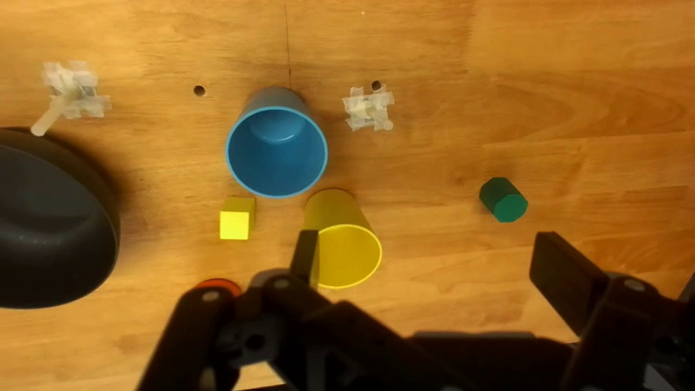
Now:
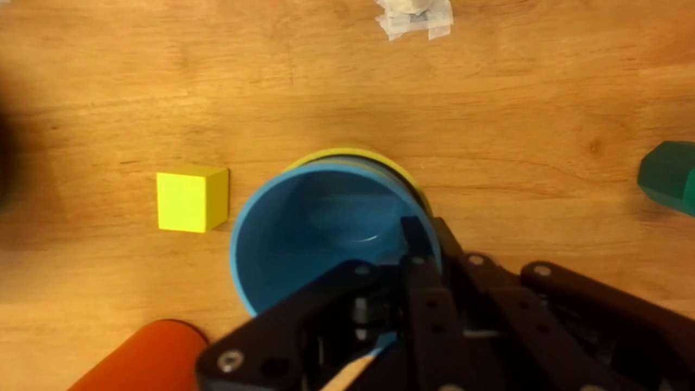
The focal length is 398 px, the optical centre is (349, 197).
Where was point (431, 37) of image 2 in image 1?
[375, 129]
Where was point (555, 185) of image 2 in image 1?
[437, 200]
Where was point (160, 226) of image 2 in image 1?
[221, 237]
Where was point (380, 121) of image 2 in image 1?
[345, 171]
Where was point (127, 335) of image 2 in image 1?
[187, 288]
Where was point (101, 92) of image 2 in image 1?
[174, 159]
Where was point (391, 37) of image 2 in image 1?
[353, 129]
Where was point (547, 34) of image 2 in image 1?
[437, 128]
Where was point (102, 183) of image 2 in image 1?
[173, 209]
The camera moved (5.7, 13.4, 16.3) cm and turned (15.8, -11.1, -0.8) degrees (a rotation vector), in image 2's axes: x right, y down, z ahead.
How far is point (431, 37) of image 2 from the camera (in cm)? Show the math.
Match in image 1: (375, 129)
Lens distortion: small
Without the rotation = (375, 129) rotated by (-15.8, 11.1, 0.8) degrees = (455, 240)
Disparity in y = 240 - 37 = 203 px
Pixels from centre = 240 - 197 = 43 px
Depth = (focal length * move down - pixels from centre * move ahead) / disparity = (398 * 13.4 - 43 * 16.3) / 203 = (5333.2 - 700.9) / 203 = 4632.3 / 203 = 22.8 cm
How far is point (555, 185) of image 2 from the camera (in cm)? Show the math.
Match in image 1: (437, 200)
Lens distortion: small
Without the rotation = (437, 200) rotated by (-15.8, 11.1, 0.8) degrees = (528, 319)
Disparity in y = 319 - 185 = 134 px
Pixels from centre = 319 - 197 = 122 px
Depth = (focal length * move down - pixels from centre * move ahead) / disparity = (398 * 13.4 - 122 * 16.3) / 134 = (5333.2 - 1988.6) / 134 = 3344.6 / 134 = 25.0 cm
